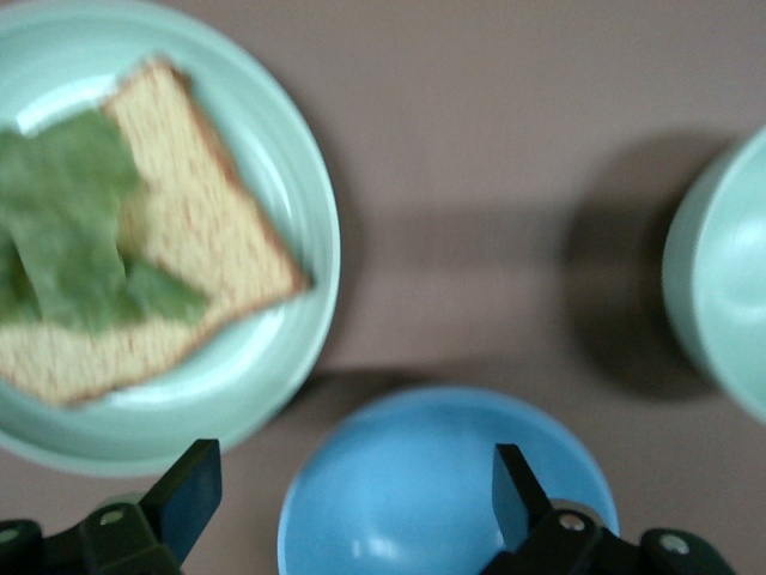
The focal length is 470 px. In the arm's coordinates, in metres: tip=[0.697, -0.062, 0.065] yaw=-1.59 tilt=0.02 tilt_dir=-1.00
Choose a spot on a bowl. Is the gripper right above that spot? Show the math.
Bowl: pixel (713, 260)
Where the gripper would land: (361, 431)
Error right in the picture ≈ 0.164 m
Error up in the picture ≈ 0.070 m
Picture right, in the arm's axes = (cos(yaw), sin(yaw)) = (cos(-1.59), sin(-1.59)) = (-0.019, -1.000)
Picture up, in the arm's axes = (-sin(yaw), cos(yaw)) = (1.000, -0.019)
Move = error right × picture right + error up × picture up = 0.164 × (-0.019, -1.000) + 0.070 × (1.000, -0.019) = (0.067, -0.165) m
New position = tip + move = (0.697, -0.062) + (0.067, -0.165) = (0.764, -0.227) m
Distance to move = √(0.067² + (-0.165)²) = 0.178 m
Lined up (within 0.02 m)? 0.178 ≥ 0.02, so no
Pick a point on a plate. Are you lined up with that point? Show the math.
Plate: pixel (65, 50)
Where the gripper would land: (361, 431)
Error right in the picture ≈ -0.124 m
Error up in the picture ≈ 0.167 m
Picture right, in the arm's axes = (cos(yaw), sin(yaw)) = (cos(-1.59), sin(-1.59)) = (-0.019, -1.000)
Picture up, in the arm's axes = (-sin(yaw), cos(yaw)) = (1.000, -0.019)
Move = error right × picture right + error up × picture up = -0.124 × (-0.019, -1.000) + 0.167 × (1.000, -0.019) = (0.169, 0.121) m
New position = tip + move = (0.697, -0.062) + (0.169, 0.121) = (0.866, 0.059) m
Distance to move = √(0.169² + 0.121²) = 0.208 m
Lined up (within 0.02 m)? 0.208 ≥ 0.02, so no
